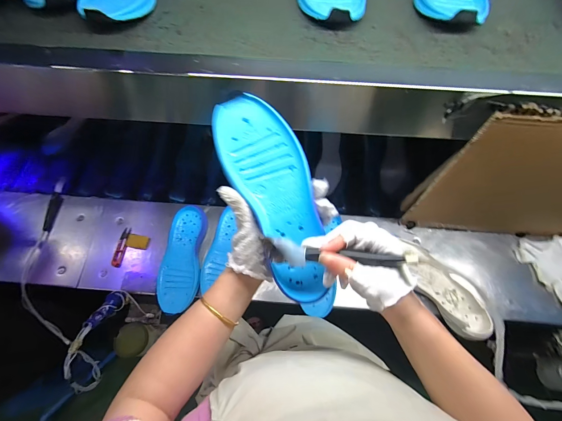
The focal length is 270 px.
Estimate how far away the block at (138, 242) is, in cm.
69.9
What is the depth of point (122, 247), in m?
0.688
